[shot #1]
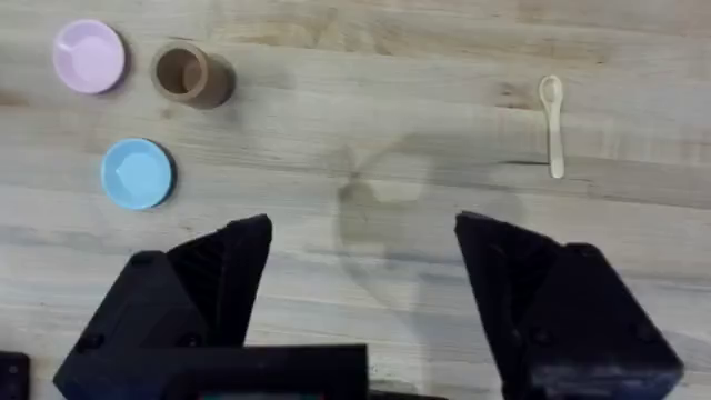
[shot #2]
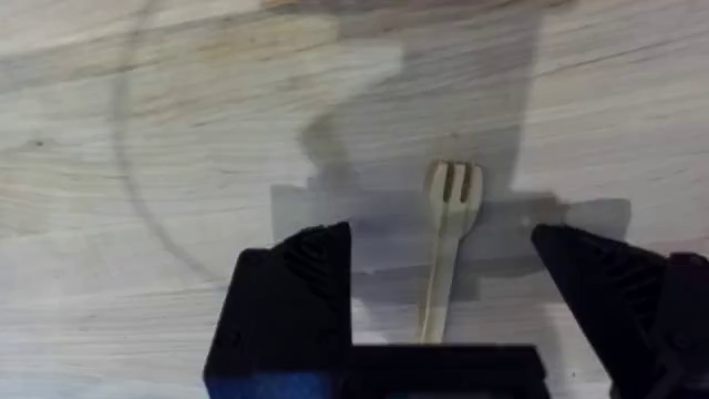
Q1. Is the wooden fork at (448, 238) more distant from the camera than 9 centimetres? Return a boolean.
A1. true

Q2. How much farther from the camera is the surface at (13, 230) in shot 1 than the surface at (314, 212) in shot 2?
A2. 25.4 centimetres

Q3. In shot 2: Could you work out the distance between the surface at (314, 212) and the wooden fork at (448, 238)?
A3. roughly 7.1 centimetres

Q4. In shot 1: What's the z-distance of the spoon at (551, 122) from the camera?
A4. roughly 44.4 centimetres

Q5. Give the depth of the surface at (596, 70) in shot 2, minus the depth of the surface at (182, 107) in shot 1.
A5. -27.4 centimetres

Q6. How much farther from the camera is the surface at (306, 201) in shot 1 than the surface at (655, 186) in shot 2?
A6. 26.2 centimetres

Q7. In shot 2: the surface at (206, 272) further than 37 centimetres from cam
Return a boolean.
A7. false

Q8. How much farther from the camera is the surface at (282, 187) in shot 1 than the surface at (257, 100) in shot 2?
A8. 26.5 centimetres

